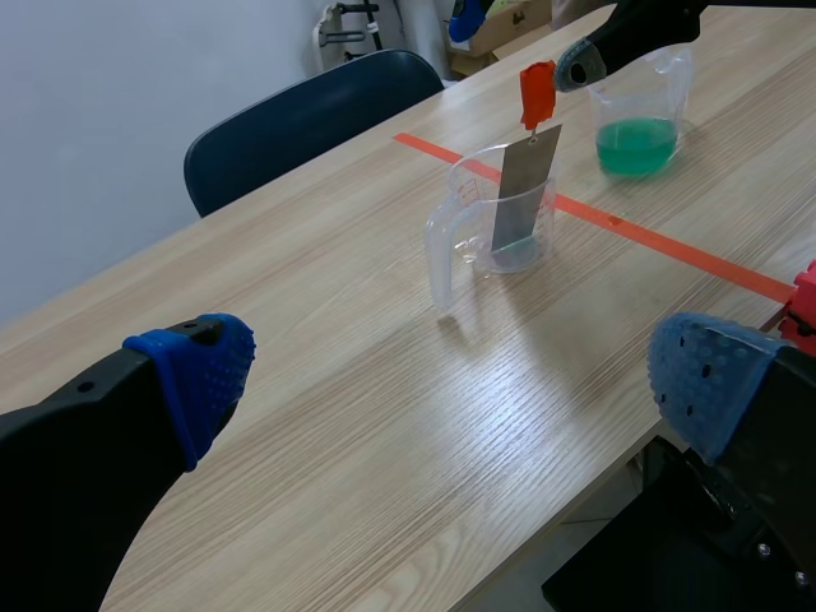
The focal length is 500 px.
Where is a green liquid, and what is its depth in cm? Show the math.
Location: (635, 147)
Endpoints: (597, 146), (675, 146)
Apparent size = 675 − 597 = 78 px
Actual size ≈ 7.3 cm
Distance from the camera = focal length × actual size / apparent size = 500 × 7.3 / 78 = 46.8 cm
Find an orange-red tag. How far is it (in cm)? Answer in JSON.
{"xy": [537, 77], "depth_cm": 32.0}
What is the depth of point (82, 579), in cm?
7.0
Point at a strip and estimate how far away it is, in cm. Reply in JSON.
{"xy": [681, 251], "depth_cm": 41.1}
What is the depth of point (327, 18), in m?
2.019
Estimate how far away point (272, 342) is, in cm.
46.1
